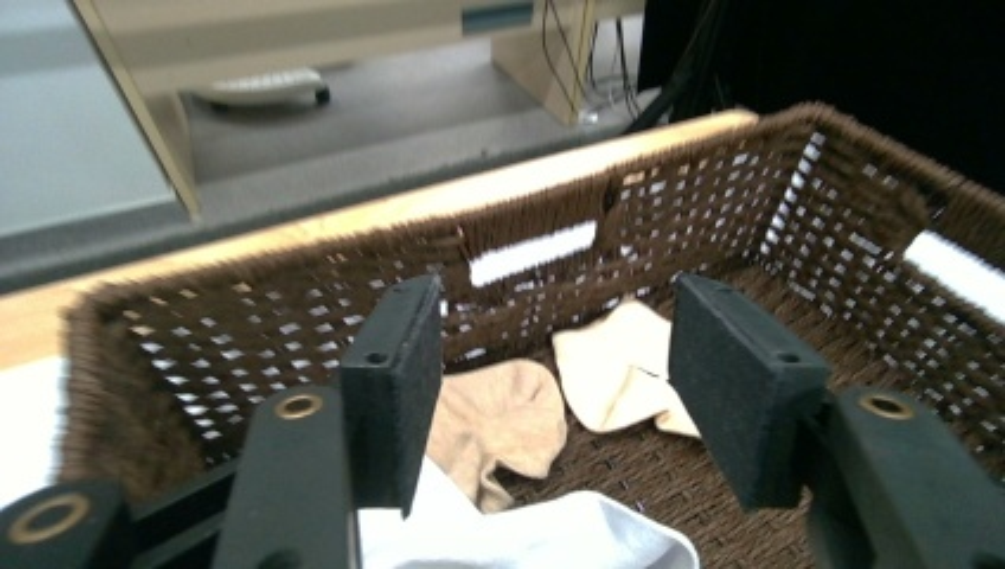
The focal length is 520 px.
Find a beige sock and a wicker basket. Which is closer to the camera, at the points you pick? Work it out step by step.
Beige sock: pixel (501, 408), depth ≈ 27.6 cm
Wicker basket: pixel (785, 207), depth ≈ 33.7 cm
Comparison: 27.6 < 33.7
Answer: beige sock
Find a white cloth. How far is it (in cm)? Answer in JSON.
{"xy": [581, 529], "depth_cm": 18.6}
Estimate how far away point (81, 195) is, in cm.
121.1
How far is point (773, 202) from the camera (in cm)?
33.7
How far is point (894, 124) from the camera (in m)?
1.13
